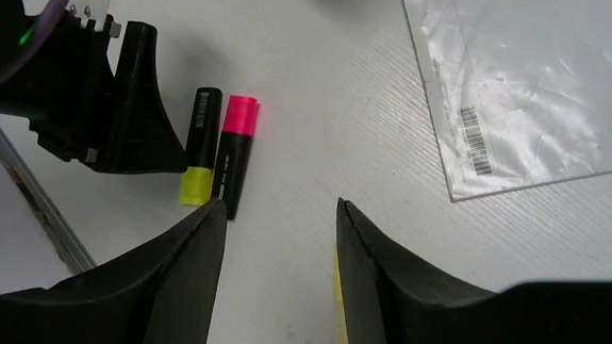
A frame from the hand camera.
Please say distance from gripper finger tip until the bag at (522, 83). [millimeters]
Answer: Around 232 millimeters, I'd say.
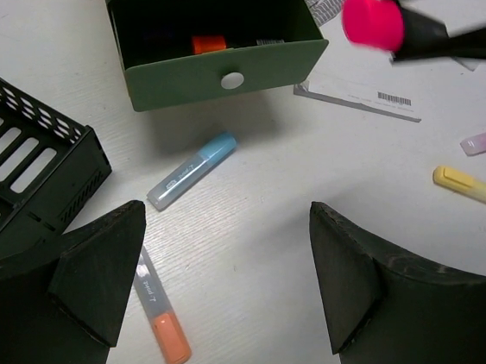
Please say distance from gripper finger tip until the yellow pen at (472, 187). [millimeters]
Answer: Around 407 millimeters, I'd say.
